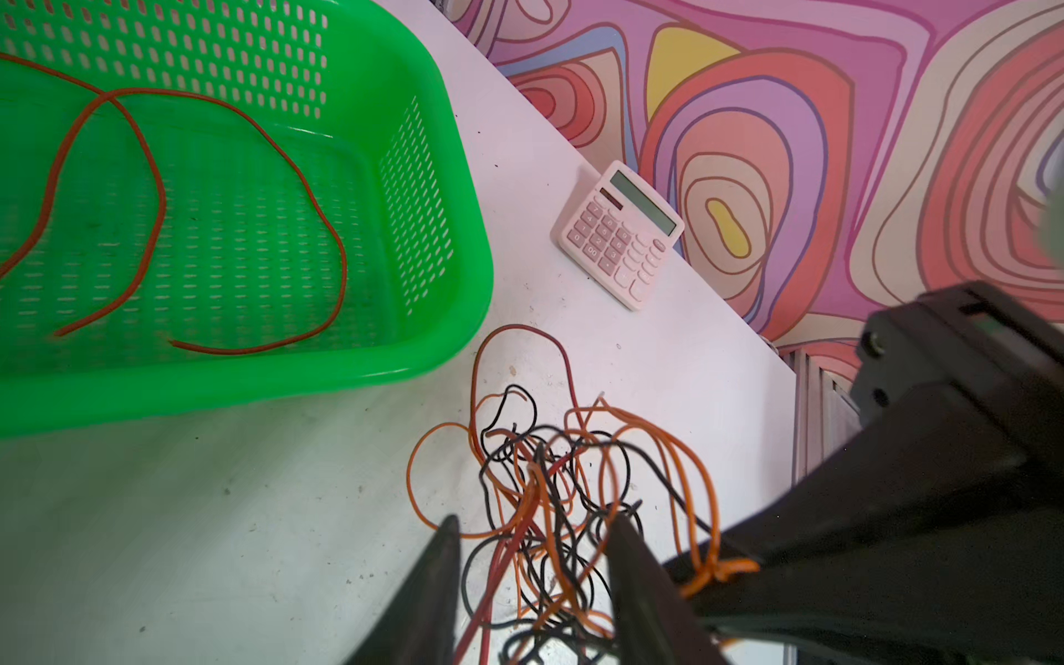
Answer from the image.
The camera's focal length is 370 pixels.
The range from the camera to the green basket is 0.28 metres.
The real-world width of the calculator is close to 0.12 metres.
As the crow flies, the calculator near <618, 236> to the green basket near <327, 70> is 0.30 metres.
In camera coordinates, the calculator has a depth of 0.42 metres.
